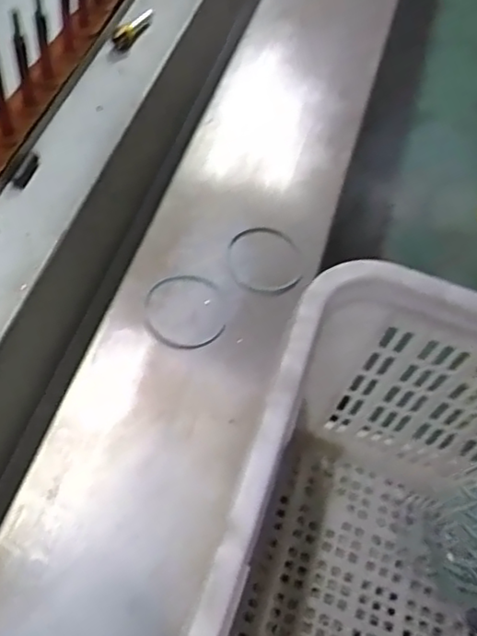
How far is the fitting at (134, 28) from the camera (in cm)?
83.6
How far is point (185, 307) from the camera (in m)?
0.824
